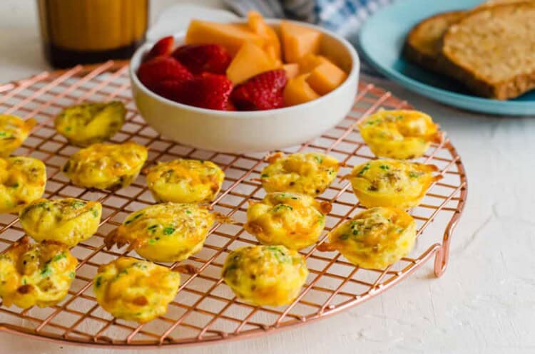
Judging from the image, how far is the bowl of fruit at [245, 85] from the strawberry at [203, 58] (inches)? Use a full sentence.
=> The estimated distance from the strawberry at [203, 58] to the bowl of fruit at [245, 85] is 1.5 in.
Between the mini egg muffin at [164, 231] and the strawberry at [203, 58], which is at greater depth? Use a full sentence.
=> When the mini egg muffin at [164, 231] and the strawberry at [203, 58] are compared by camera distance, the farther is the strawberry.
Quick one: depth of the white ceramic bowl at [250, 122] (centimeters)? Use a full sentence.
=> In this image, the depth of the white ceramic bowl at [250, 122] is roughly 63.7 cm.
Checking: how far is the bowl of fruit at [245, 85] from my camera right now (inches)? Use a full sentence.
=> In this image, the depth of the bowl of fruit at [245, 85] is roughly 25.7 in.
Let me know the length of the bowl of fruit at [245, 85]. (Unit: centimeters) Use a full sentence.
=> The object referred to as the bowl of fruit at [245, 85] is roughly 13.3 cm long.
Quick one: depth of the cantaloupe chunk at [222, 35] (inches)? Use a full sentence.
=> The cantaloupe chunk at [222, 35] has a depth from the camera of 27.2 in.
